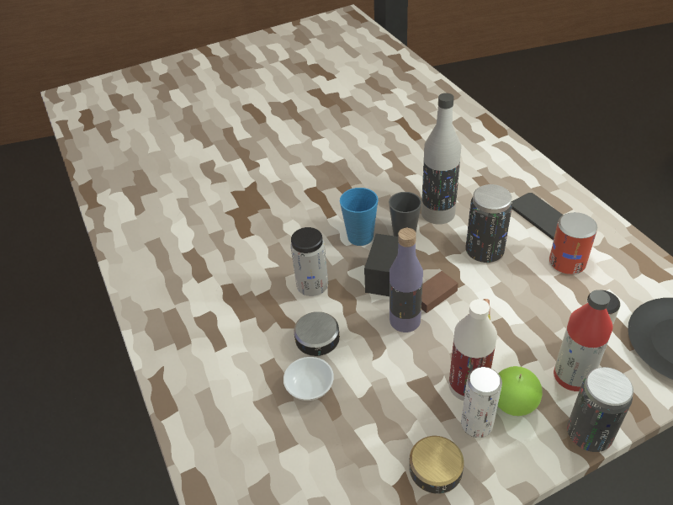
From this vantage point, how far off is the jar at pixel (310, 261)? 125 centimetres
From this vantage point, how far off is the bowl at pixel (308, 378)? 119 centimetres
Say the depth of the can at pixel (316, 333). 122 centimetres
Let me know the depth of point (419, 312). 123 centimetres
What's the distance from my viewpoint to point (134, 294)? 136 centimetres
